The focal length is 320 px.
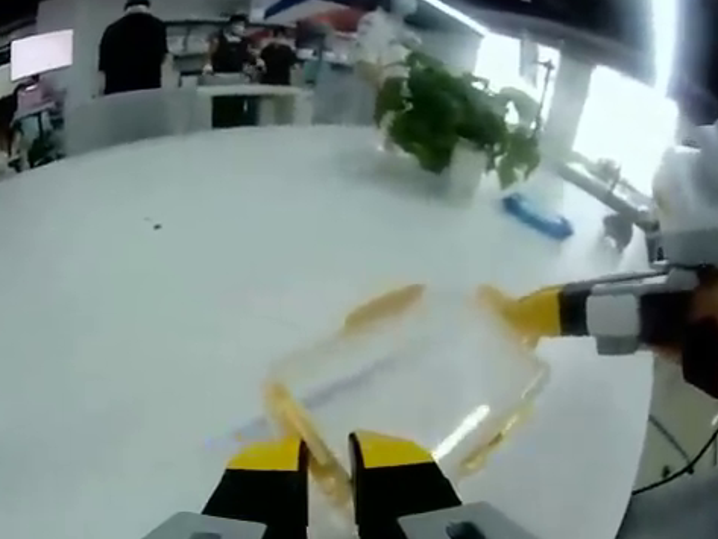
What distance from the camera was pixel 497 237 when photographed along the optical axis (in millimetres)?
531

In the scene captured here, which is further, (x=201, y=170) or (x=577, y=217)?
(x=577, y=217)

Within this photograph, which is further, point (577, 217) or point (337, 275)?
point (577, 217)

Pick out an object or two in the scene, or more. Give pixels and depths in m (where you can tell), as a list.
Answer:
- clear plastic container (406, 371)
- blue packet (536, 214): 0.646 m
- white table (105, 301): 0.241 m
- potted plant (456, 110): 0.541 m

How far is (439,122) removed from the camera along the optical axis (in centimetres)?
57.0

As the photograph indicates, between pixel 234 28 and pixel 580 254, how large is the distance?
11.405 feet

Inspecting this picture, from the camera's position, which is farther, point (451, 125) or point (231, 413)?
point (451, 125)

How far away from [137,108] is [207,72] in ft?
7.712

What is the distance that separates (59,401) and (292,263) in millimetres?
272

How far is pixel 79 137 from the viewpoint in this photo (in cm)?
56.3

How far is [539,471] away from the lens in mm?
186

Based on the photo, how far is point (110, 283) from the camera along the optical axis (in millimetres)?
263

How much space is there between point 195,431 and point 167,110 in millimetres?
903

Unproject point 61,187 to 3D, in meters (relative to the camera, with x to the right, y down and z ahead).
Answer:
(-0.609, -0.186, 0.440)

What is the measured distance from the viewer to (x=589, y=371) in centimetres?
28.9

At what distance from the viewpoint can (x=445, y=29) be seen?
3707mm

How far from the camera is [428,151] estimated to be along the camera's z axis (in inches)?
24.49

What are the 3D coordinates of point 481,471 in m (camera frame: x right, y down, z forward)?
(0.091, 0.140, 0.184)
